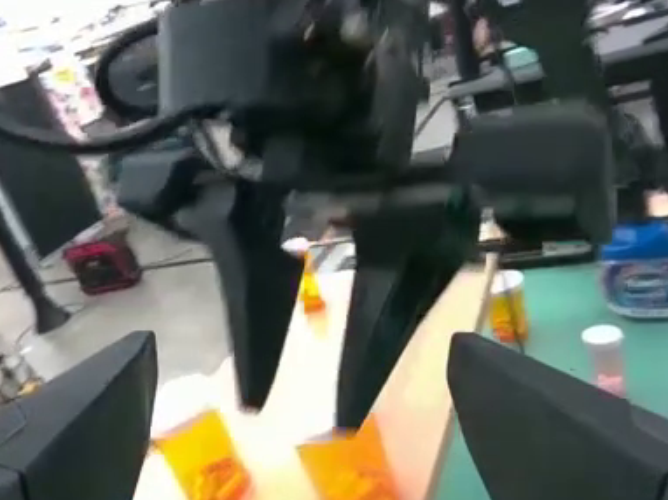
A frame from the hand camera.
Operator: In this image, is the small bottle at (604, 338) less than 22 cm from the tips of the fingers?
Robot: no
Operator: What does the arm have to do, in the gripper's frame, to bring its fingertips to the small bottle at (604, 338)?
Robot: 27.6 cm to the right, 16.5 cm down, 31.4 cm forward
